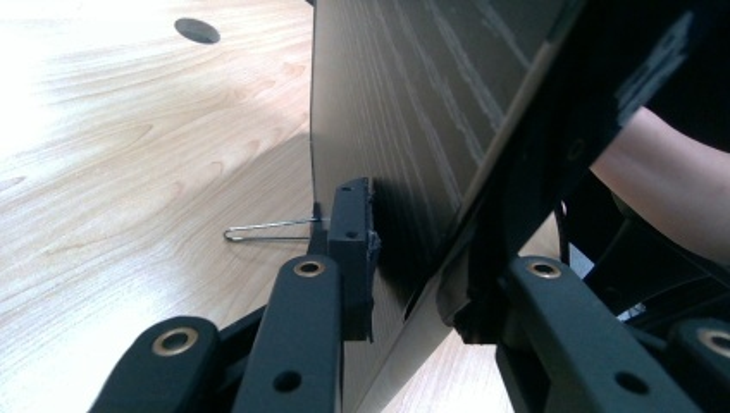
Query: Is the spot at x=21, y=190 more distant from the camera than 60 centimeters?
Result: No.
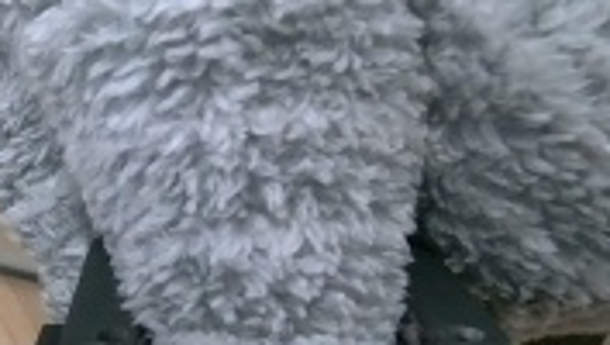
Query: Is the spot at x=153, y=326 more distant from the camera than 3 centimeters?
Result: Yes.
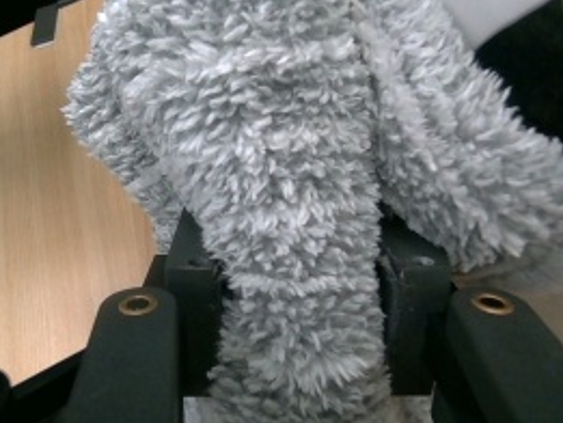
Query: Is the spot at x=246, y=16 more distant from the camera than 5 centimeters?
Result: Yes.
